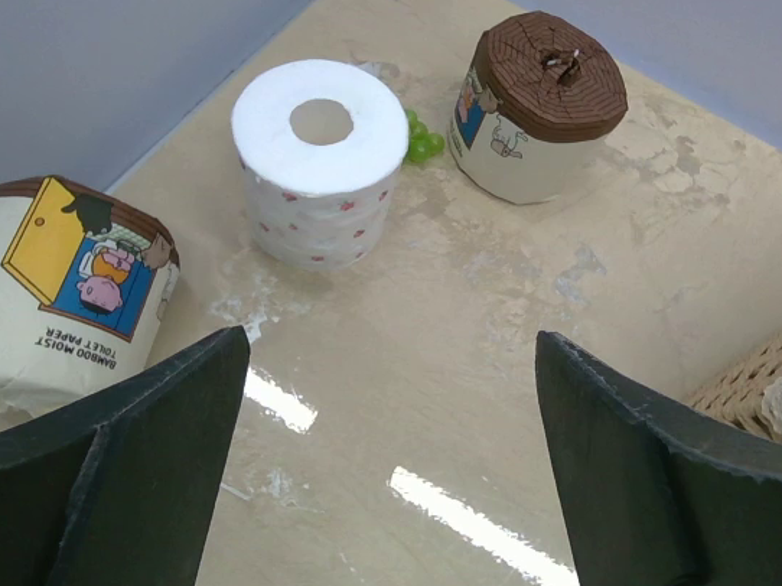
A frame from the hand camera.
**Excluding the object nearer the right edge of the view, which one remains, the white roll located at <318, 156> or the picture roll located at <58, 279>?**
The picture roll.

**Imagine looking back at the camera from the far side of the scene. Would the brown-topped roll located at <534, 106> be on your left or right compared to the picture roll located at <58, 279>?**
Left.

**To tow the white roll located at <318, 156> farther from the brown-topped roll located at <534, 106>, which way should the robot drag it, right or left?**
Left.

**If you swept your eyes down from the top edge of the picture, which of the picture roll located at <58, 279> or the brown-topped roll located at <534, 106> would you come to first?**
The brown-topped roll.

